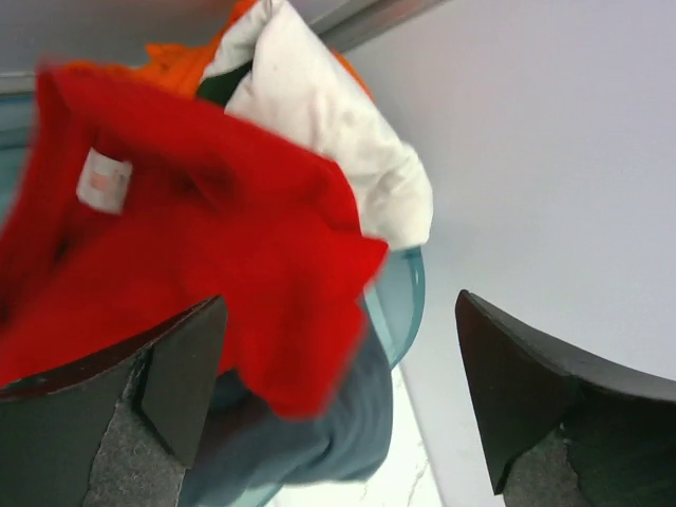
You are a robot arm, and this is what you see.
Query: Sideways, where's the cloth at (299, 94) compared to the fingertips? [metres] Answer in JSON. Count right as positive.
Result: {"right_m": -0.025}
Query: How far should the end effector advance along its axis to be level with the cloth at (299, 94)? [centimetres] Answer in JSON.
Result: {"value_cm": 15.3}
